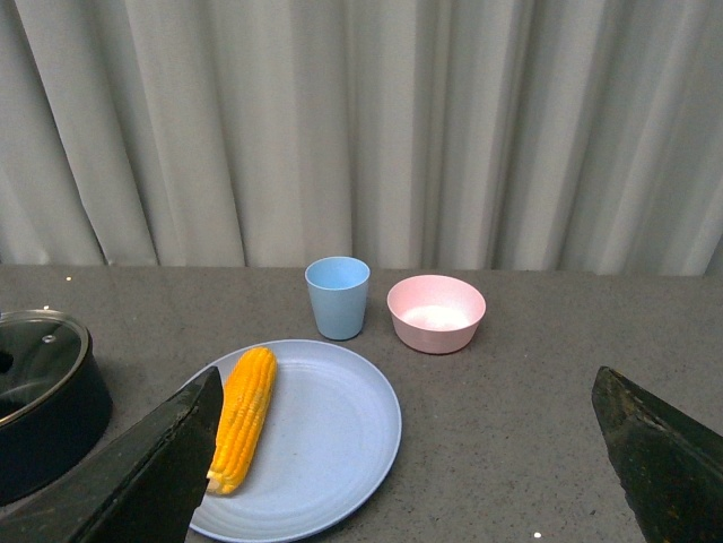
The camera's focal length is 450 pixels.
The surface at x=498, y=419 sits four hundred fifty-three millimetres from the camera.
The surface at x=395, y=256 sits seven hundred twenty-seven millimetres from the camera.
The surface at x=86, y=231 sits seven hundred nineteen millimetres from the camera.
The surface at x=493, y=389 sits four hundred ninety millimetres from the camera.
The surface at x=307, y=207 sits six hundred sixty-nine millimetres from the camera.
